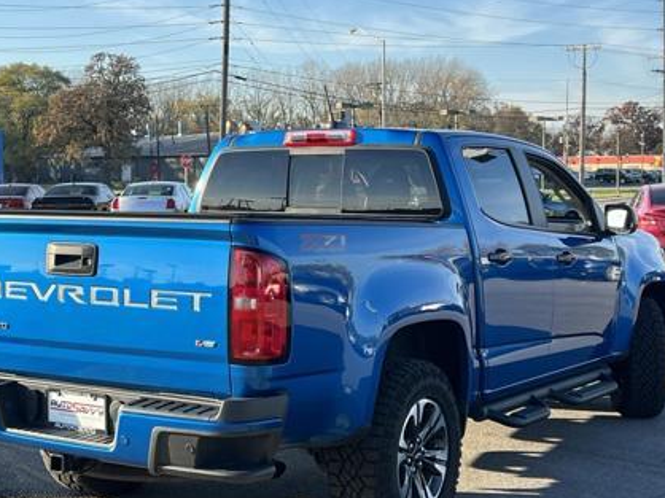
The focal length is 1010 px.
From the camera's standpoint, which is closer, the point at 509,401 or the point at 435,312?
the point at 435,312

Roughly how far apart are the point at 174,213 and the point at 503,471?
2.90 meters

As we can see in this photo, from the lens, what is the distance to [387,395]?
440 centimetres

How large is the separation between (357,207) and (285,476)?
5.25 ft

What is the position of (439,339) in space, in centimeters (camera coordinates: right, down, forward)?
(53, 45, 505)

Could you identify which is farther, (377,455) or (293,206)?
(293,206)

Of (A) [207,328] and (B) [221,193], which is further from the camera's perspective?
(B) [221,193]

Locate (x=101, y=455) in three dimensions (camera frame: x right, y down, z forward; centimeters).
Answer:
(-93, 83, 402)

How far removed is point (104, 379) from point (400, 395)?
1.27m

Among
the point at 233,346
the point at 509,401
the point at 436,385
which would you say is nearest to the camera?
the point at 233,346

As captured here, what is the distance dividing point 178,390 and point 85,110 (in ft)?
235

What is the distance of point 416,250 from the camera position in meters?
4.65

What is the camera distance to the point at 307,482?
568 centimetres

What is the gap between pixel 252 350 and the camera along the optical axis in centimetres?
382

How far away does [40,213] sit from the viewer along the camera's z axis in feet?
14.4

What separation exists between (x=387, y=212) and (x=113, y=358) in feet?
6.67

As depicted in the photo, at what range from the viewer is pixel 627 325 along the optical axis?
7.13 metres

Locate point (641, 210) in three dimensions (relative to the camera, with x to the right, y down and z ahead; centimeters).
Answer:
(549, -68, 1805)

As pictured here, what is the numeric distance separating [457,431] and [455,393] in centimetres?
30

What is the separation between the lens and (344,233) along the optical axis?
4.18m

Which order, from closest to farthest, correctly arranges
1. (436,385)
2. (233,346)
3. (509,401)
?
1. (233,346)
2. (436,385)
3. (509,401)

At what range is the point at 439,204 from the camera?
17.7ft

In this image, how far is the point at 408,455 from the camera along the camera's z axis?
15.0ft
